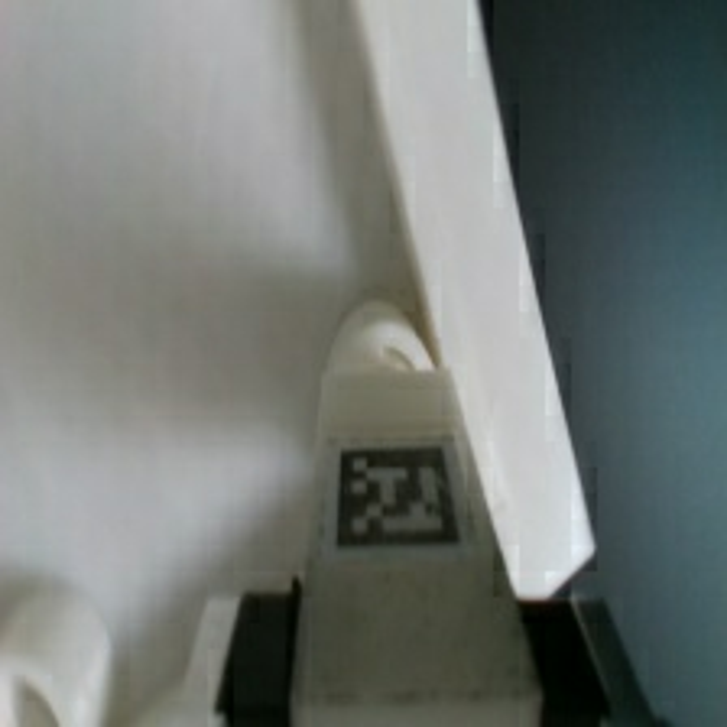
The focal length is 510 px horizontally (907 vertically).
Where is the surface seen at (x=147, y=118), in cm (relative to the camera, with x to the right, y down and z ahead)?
(-6.4, -3.9, 14.9)

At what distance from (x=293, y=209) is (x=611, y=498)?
0.119m

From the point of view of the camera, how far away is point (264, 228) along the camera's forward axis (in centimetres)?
15.4

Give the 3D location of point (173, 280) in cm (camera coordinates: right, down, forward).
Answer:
(-5.8, -1.3, 15.4)

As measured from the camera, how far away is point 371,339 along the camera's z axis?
13.9cm

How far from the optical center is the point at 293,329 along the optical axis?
0.157m

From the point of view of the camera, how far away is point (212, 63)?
0.148 metres

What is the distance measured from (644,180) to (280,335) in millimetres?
119

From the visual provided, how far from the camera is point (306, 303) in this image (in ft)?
0.515

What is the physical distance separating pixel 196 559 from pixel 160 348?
3.9 cm

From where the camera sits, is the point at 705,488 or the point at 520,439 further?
the point at 705,488

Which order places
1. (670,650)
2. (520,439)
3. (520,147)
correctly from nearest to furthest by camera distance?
1. (520,439)
2. (520,147)
3. (670,650)

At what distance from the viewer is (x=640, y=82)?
6.36 inches

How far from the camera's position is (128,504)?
160mm

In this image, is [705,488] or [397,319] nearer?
[397,319]

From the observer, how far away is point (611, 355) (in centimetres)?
17.0

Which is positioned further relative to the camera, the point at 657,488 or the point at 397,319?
the point at 657,488

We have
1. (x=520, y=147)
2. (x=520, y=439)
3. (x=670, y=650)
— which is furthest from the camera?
(x=670, y=650)

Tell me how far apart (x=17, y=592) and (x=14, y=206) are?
67 mm

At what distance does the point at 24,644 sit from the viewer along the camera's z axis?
0.149m

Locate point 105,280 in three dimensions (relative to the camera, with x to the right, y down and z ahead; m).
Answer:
(-0.078, -0.013, 0.153)

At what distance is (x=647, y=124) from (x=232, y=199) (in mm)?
130

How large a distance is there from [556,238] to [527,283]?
0.119 feet
